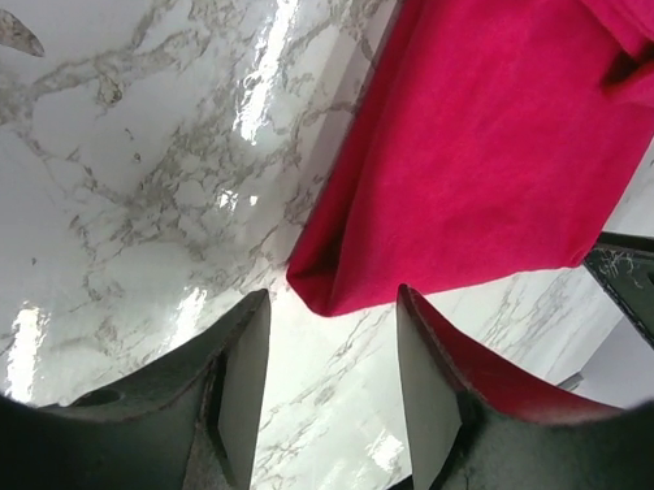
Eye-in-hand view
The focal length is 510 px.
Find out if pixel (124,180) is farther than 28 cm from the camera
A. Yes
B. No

B.

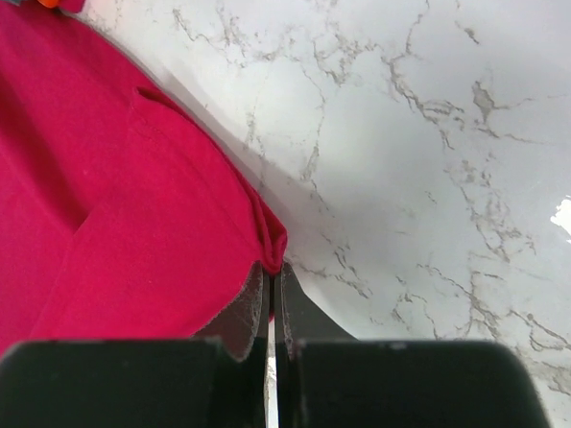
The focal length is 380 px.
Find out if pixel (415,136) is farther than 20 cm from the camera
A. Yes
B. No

B.

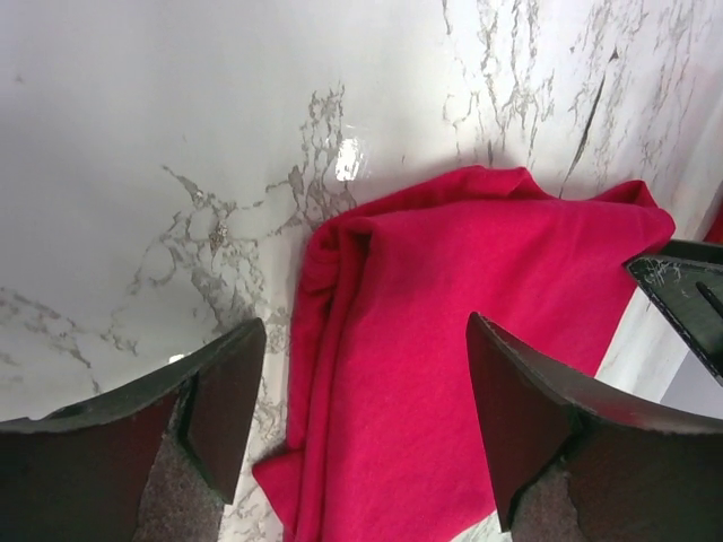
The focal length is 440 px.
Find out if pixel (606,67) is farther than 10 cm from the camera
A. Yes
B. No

A.

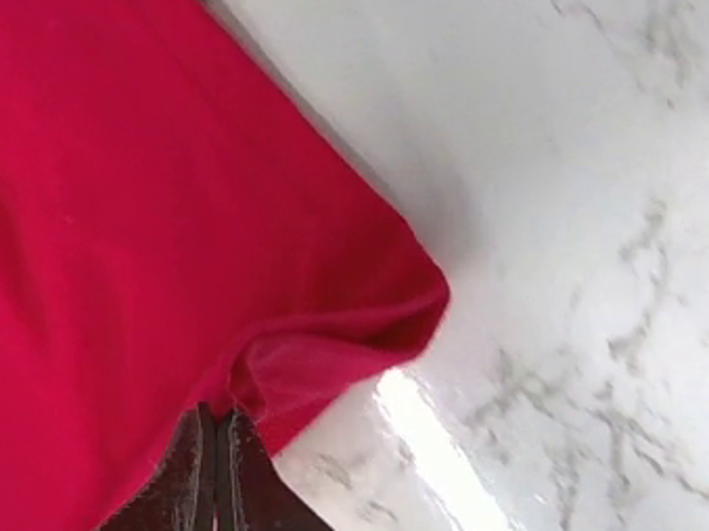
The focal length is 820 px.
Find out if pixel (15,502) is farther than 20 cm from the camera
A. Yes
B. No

A.

